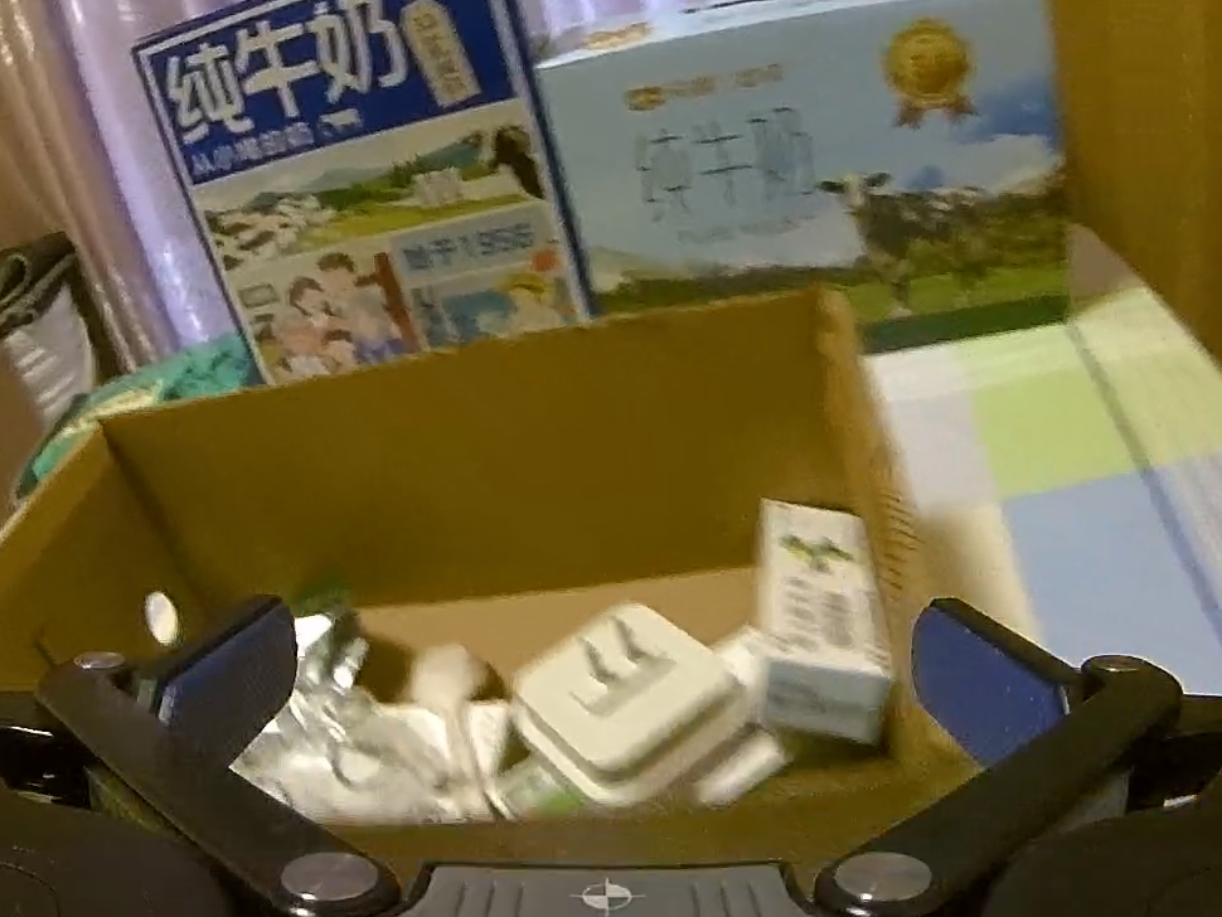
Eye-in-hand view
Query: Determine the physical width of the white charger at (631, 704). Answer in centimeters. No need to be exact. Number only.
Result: 6
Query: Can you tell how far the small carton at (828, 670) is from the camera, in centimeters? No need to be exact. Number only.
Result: 27
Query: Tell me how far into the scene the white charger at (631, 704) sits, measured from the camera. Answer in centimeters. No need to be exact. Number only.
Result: 28
